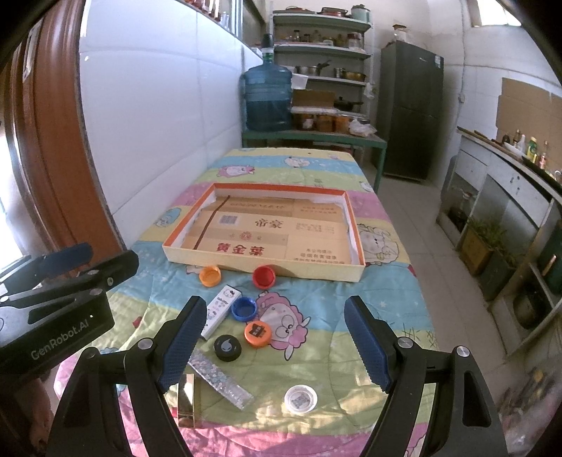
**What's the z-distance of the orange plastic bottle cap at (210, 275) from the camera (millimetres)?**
Close to 295 millimetres.

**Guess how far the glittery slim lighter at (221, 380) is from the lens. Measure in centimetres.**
17.1 centimetres, roughly.

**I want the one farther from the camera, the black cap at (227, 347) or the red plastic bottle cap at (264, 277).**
The red plastic bottle cap is the more distant one.

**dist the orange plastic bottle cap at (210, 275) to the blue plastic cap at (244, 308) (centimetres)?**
I'd say 7.6 centimetres.

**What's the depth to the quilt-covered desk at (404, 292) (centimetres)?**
I'd estimate 26.9 centimetres.

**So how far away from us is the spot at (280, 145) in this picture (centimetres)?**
The spot at (280, 145) sits about 162.9 centimetres away.

